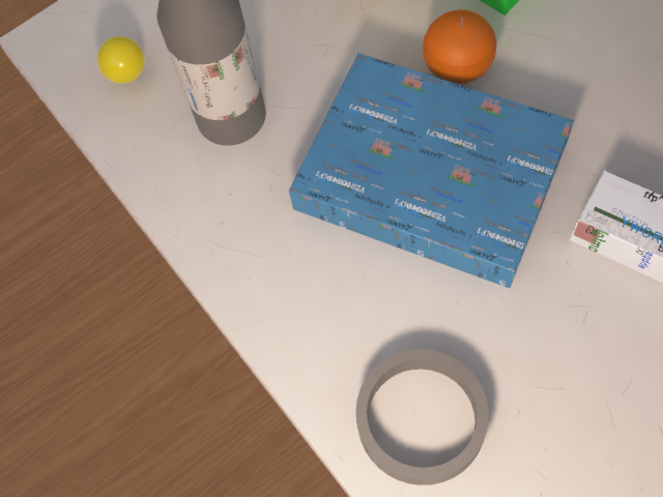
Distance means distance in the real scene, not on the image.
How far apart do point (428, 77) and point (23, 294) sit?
1121 millimetres

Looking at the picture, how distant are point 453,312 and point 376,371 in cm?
8.1

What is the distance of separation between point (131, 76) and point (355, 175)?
0.725ft

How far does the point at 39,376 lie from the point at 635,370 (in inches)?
45.95

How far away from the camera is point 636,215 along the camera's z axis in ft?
2.242

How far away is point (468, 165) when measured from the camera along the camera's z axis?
0.712 meters

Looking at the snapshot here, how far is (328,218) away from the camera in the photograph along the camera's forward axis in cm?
73.1

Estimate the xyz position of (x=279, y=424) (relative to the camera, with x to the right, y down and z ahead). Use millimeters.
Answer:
(-86, 287, 1522)

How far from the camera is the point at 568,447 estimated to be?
654 millimetres

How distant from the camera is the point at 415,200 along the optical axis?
27.66 inches

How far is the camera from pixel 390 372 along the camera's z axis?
2.194 ft

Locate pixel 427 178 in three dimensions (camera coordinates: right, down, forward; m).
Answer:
(0.073, -0.053, 0.709)

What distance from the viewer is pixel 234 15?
65.2cm

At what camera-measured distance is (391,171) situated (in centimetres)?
71.4

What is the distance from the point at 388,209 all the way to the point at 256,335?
138 millimetres

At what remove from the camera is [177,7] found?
0.628m

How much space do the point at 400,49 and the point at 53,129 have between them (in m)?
1.155

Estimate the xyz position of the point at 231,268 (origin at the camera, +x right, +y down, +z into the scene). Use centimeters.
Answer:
(-7.8, 1.6, 72.8)
